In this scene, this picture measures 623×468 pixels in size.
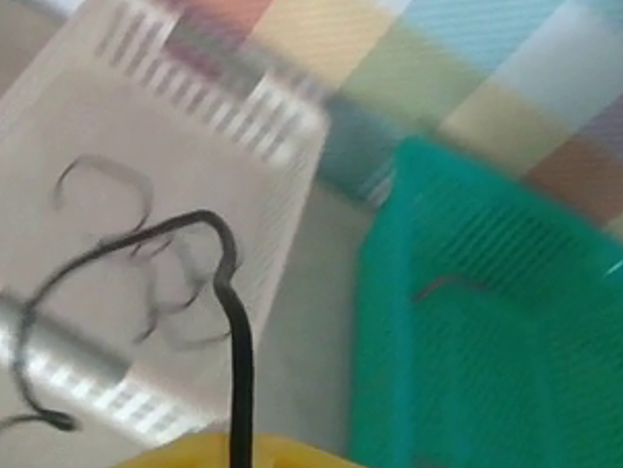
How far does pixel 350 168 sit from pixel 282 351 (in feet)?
0.677

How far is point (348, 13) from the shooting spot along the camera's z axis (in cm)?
63.0

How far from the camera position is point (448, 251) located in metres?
0.737

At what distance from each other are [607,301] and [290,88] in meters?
0.329

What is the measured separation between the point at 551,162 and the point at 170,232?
32.5 centimetres

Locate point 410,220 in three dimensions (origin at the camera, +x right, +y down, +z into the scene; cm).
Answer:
(7.0, -1.1, 59.8)

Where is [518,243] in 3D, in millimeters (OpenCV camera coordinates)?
(178, 7, 729)

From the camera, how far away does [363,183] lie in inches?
29.56

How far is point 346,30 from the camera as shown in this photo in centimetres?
64.1

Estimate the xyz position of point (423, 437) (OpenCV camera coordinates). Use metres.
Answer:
(0.081, 0.150, 0.627)

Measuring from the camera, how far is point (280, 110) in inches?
25.49

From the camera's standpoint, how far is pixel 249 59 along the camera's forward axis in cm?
67.3

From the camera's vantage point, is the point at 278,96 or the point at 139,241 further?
the point at 278,96

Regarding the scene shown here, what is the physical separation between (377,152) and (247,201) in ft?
0.444

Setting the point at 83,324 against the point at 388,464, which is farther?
the point at 83,324

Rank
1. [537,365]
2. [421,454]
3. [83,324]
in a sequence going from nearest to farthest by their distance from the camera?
[83,324] < [421,454] < [537,365]

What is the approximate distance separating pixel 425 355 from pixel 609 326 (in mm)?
166

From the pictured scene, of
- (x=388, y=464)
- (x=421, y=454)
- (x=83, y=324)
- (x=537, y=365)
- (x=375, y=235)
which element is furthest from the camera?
(x=537, y=365)

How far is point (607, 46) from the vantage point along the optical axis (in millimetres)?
614

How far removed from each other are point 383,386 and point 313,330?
119 mm

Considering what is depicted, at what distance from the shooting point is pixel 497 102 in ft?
2.186

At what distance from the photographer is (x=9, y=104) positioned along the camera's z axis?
483mm
